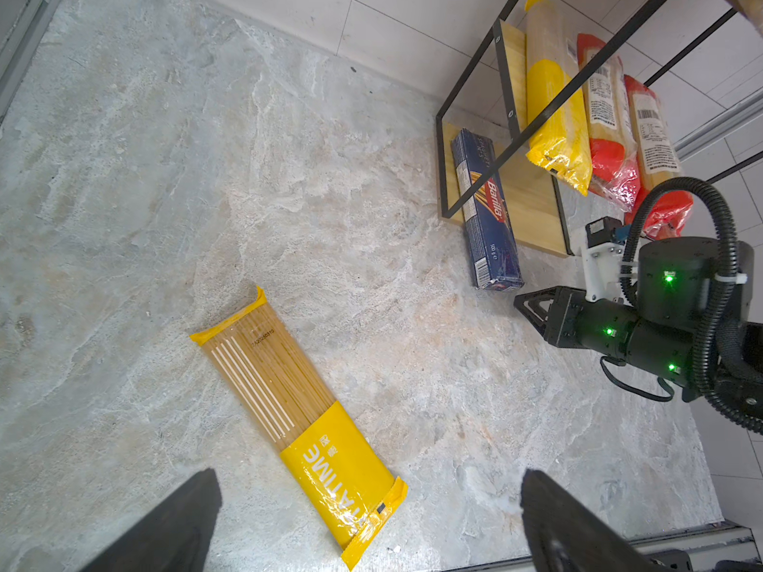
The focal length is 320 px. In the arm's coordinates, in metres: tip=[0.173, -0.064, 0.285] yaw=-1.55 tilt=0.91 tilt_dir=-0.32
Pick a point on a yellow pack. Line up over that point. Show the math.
Yellow pack: at (351, 488)
Going straight down, the gripper lands at: (270, 445)
Offset right in the picture ≈ 0.084 m
Offset up in the picture ≈ -0.040 m
Picture right, in the arm's axes = (cos(yaw), sin(yaw)) = (cos(-1.55), sin(-1.55)) = (0.021, -1.000)
Picture up, in the arm's axes = (-sin(yaw), cos(yaw)) = (1.000, 0.021)
Move = offset right × picture right + offset up × picture up = 0.084 × (0.021, -1.000) + (-0.040) × (1.000, 0.021) = (-0.038, -0.085) m
Target = tip + move = (0.173, -0.064) + (-0.038, -0.085) = (0.135, -0.149) m
Distance to move = √((-0.038)² + (-0.085)²) = 0.093 m
Lined up to begin with (within 0.02 m)? 0.093 ≥ 0.02, so no
